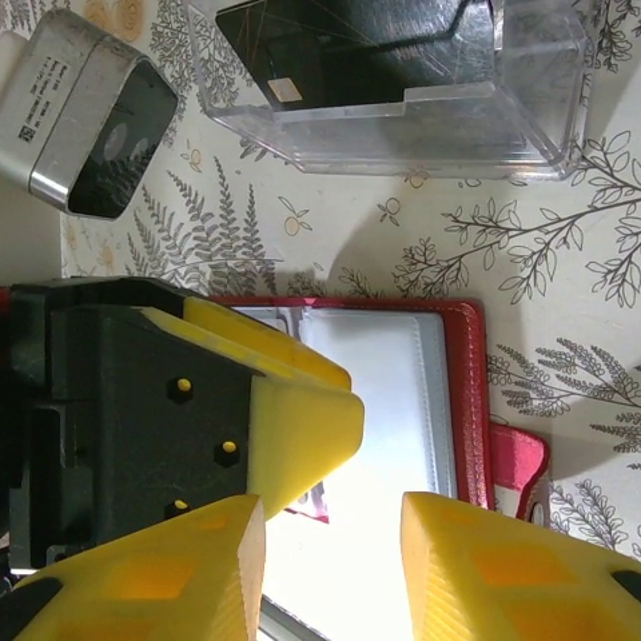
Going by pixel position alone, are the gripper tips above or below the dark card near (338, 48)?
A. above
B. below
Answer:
B
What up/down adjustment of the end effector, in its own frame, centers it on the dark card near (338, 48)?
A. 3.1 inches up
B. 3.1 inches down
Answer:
A
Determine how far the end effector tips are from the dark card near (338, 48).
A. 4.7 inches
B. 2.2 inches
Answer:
A
